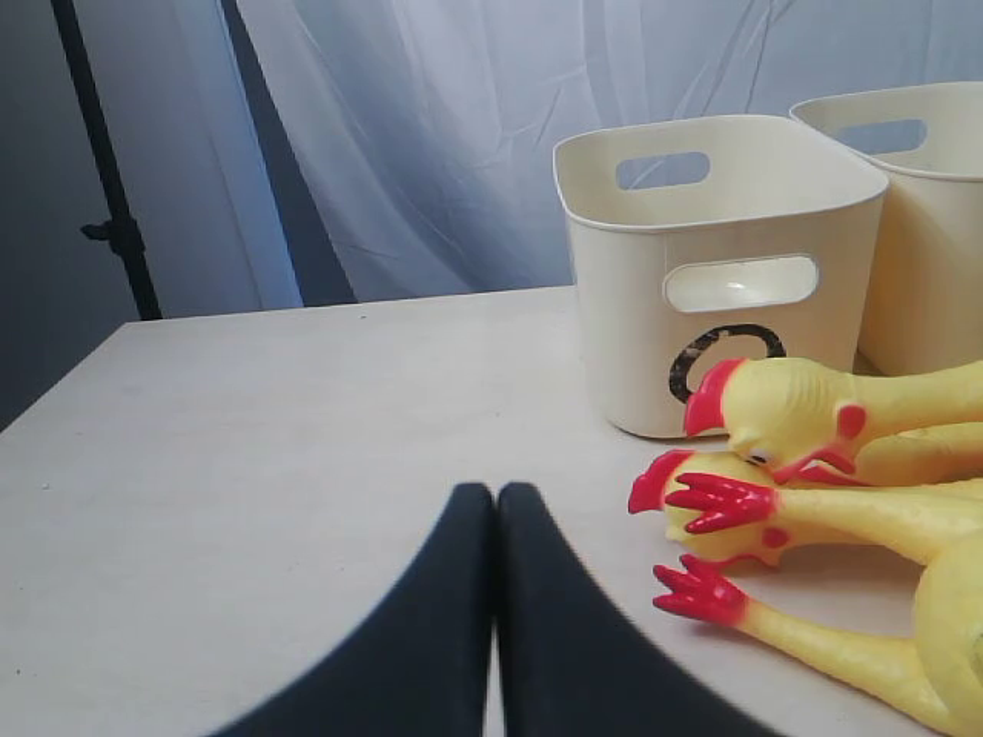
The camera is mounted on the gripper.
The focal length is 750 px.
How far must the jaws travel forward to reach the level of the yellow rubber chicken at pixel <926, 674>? About 10.8 cm
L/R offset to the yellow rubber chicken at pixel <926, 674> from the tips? Right by 15.2 cm
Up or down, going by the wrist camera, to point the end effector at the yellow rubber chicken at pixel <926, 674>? Down
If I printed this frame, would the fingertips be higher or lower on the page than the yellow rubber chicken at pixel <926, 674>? Higher
